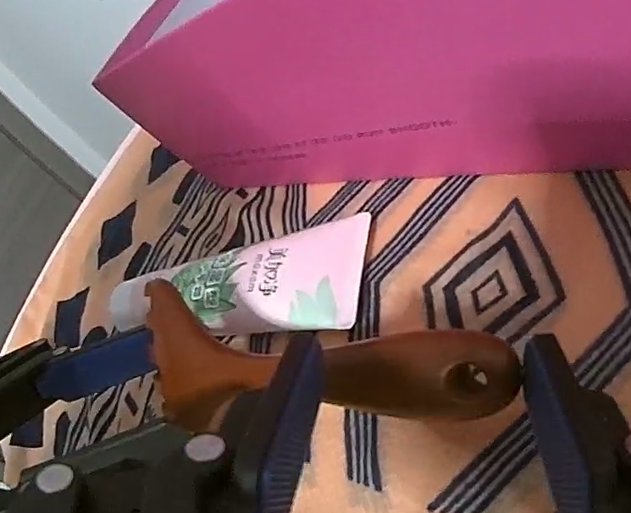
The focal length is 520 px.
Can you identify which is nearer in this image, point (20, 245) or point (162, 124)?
point (162, 124)

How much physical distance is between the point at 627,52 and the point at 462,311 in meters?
0.09

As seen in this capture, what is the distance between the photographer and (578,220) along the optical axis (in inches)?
5.90

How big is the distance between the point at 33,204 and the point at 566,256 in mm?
1470

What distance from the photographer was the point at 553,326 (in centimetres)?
13.8

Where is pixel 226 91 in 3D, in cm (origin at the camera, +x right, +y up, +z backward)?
(-3.9, 6.8, -20.9)

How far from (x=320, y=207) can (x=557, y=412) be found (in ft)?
0.57

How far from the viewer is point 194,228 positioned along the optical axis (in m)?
0.32

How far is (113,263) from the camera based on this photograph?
0.38 meters

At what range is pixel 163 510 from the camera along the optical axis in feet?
0.23

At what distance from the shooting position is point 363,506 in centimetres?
14.7

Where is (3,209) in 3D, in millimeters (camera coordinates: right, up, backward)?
(-875, 108, -1258)

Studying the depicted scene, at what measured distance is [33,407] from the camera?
0.18m

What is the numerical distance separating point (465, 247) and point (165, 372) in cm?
11.3

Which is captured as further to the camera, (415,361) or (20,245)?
(20,245)

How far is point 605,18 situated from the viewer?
0.333 feet

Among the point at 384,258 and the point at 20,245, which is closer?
the point at 384,258

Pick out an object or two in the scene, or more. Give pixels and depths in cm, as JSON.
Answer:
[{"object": "comb", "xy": [356, 376], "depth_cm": 12.3}]
